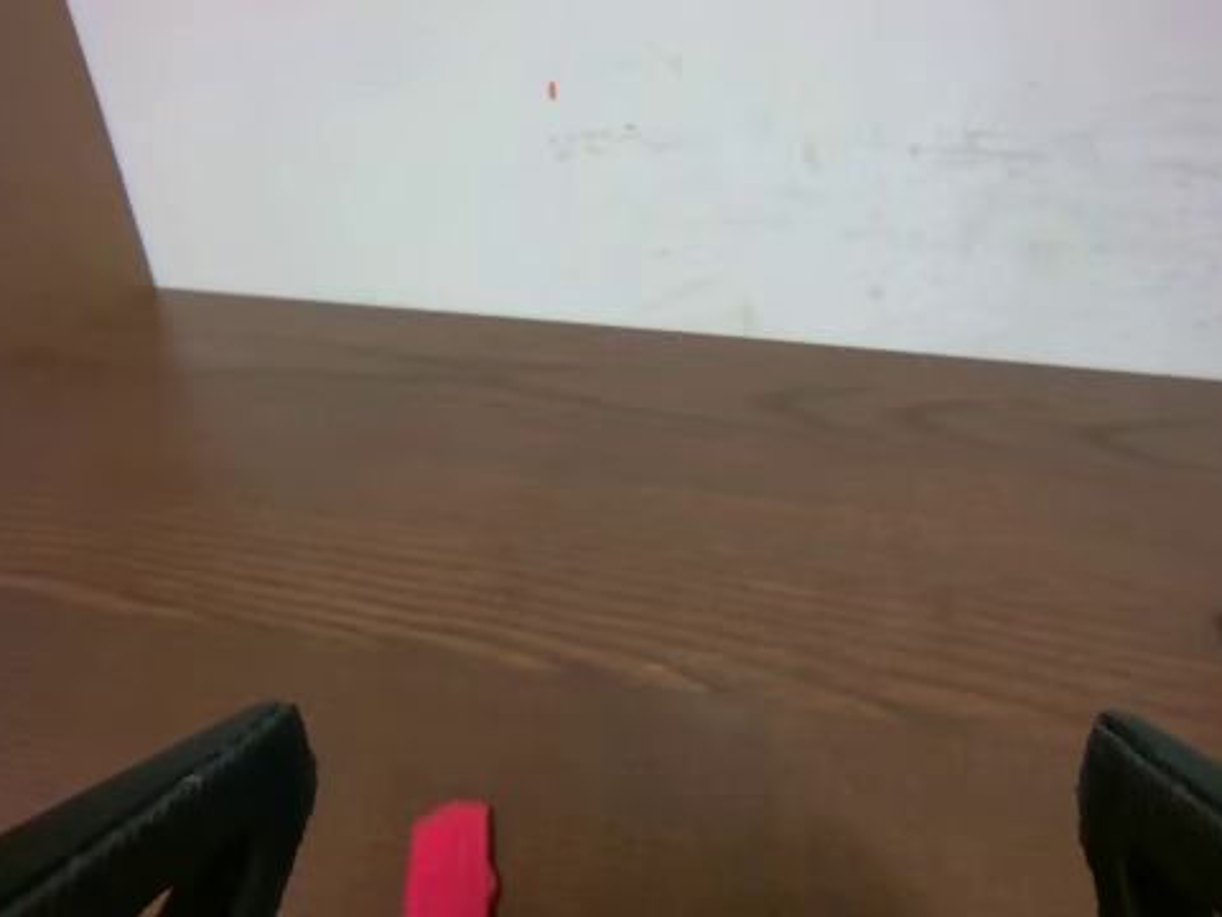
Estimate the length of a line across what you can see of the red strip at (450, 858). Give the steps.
Real span ≈ 2.4 cm
Edge pixels: (411, 858), (490, 858)
Apparent span = 490 − 411 = 79 px
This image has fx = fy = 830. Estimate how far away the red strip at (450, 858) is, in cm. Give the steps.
Distance = focal length × real span / apparent span = 830 × 2.4 / 79 = 25.2 cm
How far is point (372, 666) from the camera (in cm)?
33.3
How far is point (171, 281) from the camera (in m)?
0.685
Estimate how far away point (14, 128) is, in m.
0.562
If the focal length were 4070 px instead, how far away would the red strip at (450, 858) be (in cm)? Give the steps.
Distance = focal length × real span / apparent span = 4070 × 2.4 / 79 = 123.6 cm
